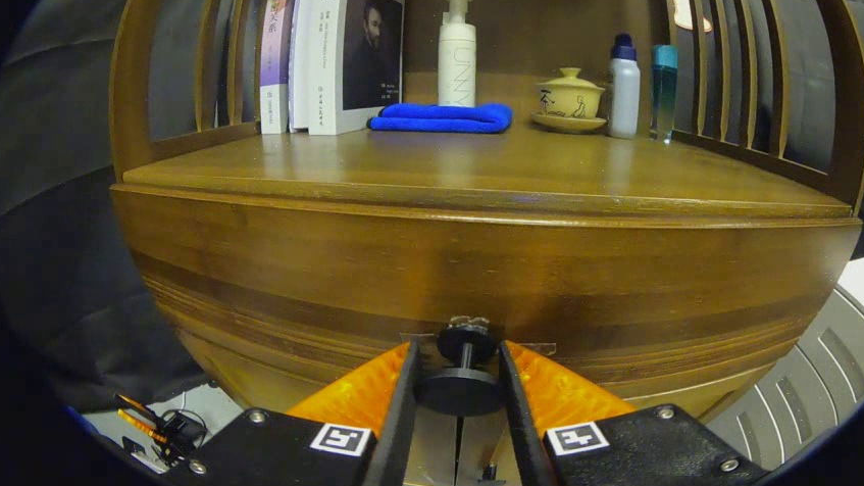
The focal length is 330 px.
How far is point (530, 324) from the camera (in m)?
0.133
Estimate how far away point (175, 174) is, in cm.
15.0
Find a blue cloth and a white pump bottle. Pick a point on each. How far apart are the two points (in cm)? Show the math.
Blue cloth: at (411, 117), depth ≈ 32.8 cm
White pump bottle: at (456, 49), depth ≈ 34.1 cm
Difference across the image ≈ 10.9 cm
Depth difference = 34.1 - 32.8 = 1.3 cm
Total distance = sqrt(difference across the image^2 + depth difference^2) = sqrt(10.9^2 + 1.3^2) = 11.0 cm
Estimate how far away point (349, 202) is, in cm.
12.7
